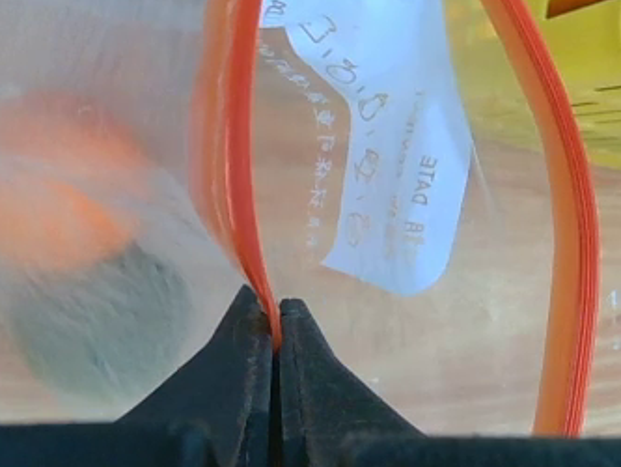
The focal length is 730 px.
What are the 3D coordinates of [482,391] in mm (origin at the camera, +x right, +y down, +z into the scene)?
(106, 98, 459)

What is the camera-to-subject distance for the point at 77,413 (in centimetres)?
35.4

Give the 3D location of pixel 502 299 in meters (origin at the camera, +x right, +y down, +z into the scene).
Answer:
(0.121, 0.042, 0.467)

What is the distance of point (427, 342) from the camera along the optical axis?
0.443 metres

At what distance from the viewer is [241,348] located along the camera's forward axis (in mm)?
110

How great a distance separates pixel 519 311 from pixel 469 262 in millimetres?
50

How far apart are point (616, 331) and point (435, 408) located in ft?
0.503

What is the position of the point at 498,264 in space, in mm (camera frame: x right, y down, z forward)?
(118, 19, 465)

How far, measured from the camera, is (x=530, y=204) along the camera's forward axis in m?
0.473

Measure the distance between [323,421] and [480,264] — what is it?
38.8 cm

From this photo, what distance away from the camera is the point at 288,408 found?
89mm

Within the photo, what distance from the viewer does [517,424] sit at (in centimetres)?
47.1

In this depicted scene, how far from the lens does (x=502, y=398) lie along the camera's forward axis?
466 millimetres

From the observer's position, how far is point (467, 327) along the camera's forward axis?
1.491ft

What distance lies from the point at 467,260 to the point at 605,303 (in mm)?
119

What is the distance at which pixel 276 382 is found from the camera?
102mm
